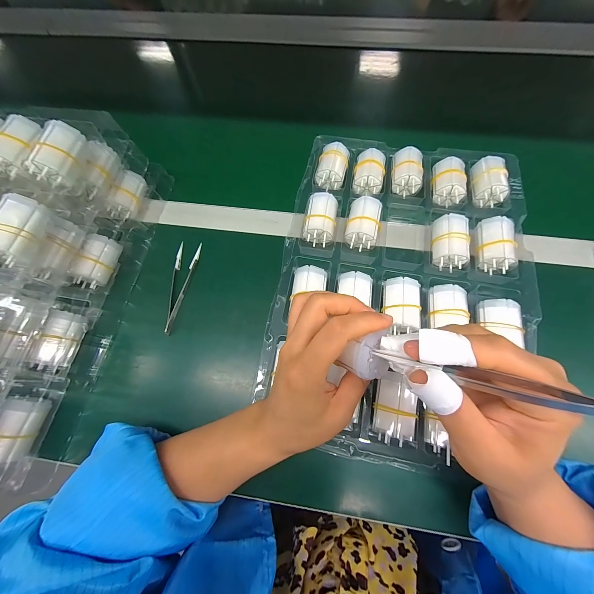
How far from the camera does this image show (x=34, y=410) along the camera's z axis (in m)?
0.261

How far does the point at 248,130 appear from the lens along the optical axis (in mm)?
1120

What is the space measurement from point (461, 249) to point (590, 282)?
0.607 feet

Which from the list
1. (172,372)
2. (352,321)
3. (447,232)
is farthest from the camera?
(172,372)

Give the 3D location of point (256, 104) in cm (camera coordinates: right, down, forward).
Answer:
(-16.7, -79.7, 106.7)

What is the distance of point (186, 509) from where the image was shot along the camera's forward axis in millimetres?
191

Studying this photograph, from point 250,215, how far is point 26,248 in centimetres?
24.5

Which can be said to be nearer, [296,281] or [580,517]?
[580,517]

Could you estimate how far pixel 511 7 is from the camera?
1102mm

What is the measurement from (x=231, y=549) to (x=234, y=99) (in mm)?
1340

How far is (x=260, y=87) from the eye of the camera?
1.042m

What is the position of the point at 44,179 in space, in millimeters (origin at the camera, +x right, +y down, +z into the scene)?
(-270, -126, 276)

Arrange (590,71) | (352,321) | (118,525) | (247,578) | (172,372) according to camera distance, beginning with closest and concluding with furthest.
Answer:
(352,321), (118,525), (247,578), (172,372), (590,71)

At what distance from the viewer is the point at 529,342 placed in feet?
0.947

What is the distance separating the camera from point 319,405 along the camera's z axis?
0.576 feet

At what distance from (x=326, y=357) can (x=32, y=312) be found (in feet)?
0.999

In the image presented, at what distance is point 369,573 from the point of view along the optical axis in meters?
0.216

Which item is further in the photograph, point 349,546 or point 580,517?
point 349,546

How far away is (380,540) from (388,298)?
0.775 ft

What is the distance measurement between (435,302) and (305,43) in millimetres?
1223

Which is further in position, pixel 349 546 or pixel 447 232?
pixel 447 232

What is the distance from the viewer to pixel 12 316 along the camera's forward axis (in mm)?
246

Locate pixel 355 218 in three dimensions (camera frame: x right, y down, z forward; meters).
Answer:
(0.071, -0.096, 0.317)
